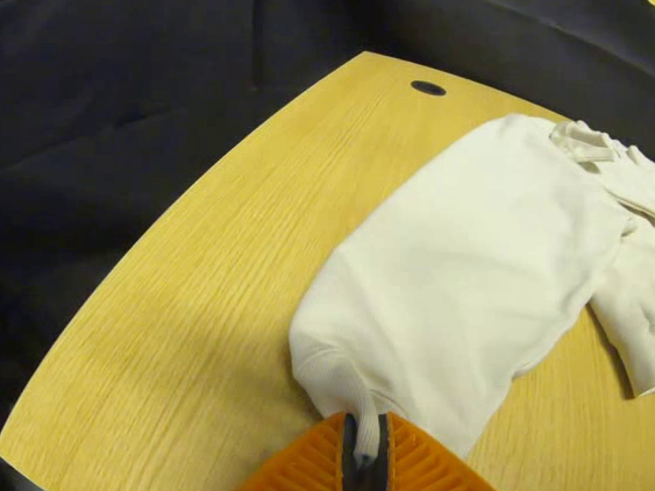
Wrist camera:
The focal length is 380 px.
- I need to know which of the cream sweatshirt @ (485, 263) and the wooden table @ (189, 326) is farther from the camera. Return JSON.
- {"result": "cream sweatshirt"}
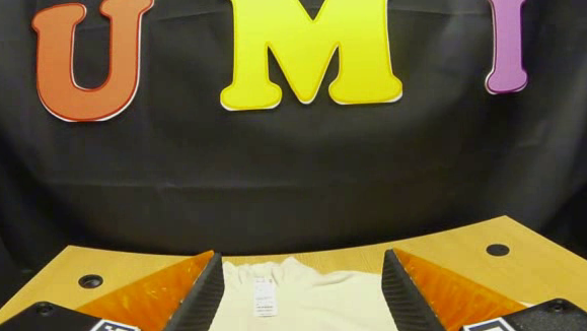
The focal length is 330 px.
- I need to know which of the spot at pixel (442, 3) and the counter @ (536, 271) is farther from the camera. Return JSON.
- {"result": "spot at pixel (442, 3)"}
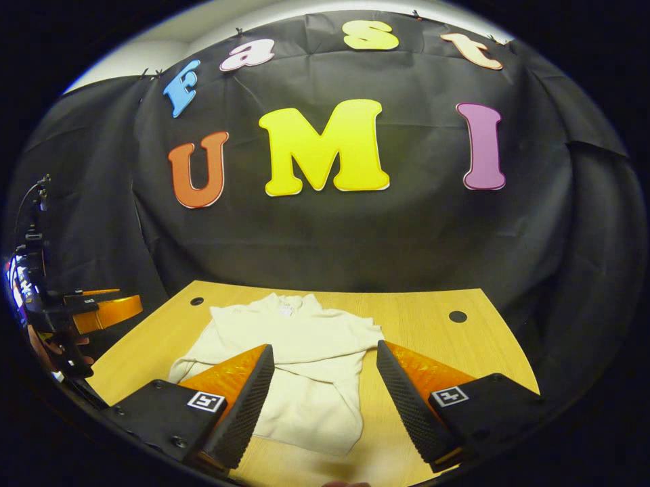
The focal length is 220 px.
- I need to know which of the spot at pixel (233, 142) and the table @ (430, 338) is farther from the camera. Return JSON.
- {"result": "spot at pixel (233, 142)"}
